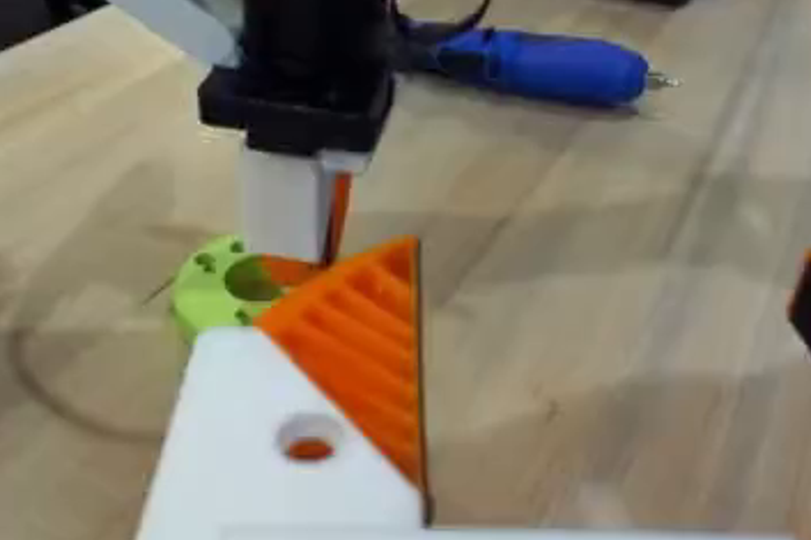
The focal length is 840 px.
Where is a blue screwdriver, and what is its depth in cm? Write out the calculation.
Pixel: (559, 67)
Opposite edges: (416, 50), (676, 83)
Size in the image = √((676 - 416)² + (83 - 50)²) = 262 px
True size ≈ 20.1 cm
Distance from the camera = focal length × true size / size in the image = 840 × 20.1 / 262 = 64.4 cm
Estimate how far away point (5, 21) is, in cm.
306.2
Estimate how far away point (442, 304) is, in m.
0.44
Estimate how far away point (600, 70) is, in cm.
58.7
